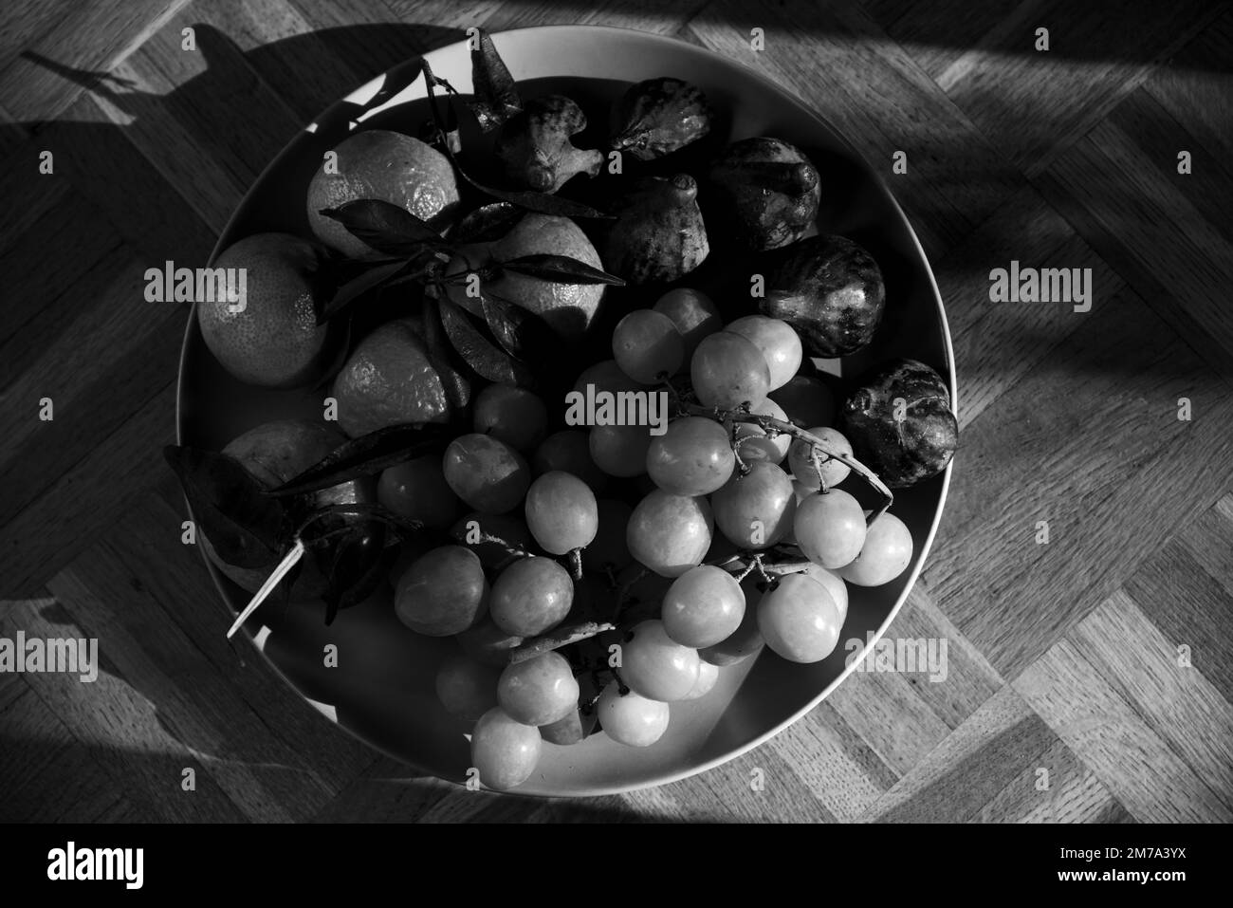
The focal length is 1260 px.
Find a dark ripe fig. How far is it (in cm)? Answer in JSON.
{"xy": [901, 423], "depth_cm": 46.3}
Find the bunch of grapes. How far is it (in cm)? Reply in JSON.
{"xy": [681, 534], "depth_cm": 44.5}
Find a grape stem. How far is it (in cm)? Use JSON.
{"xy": [800, 435], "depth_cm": 42.3}
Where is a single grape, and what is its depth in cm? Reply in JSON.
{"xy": [443, 592], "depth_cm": 44.3}
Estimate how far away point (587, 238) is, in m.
0.47
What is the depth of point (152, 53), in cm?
54.0
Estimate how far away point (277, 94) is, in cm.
53.7
